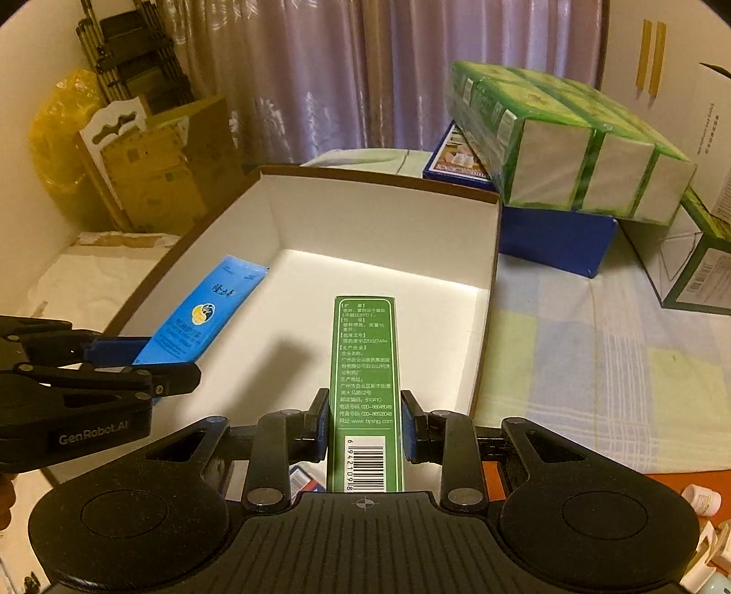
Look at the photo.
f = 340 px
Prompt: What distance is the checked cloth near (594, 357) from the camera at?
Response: 11.4 inches

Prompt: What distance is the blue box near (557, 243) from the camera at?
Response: 13.7 inches

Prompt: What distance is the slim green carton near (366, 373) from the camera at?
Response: 5.0 inches

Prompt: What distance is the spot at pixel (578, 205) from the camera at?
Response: 11.5 inches

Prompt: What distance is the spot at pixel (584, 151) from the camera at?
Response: 9.7 inches

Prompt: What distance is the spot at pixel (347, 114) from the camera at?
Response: 45.6 inches

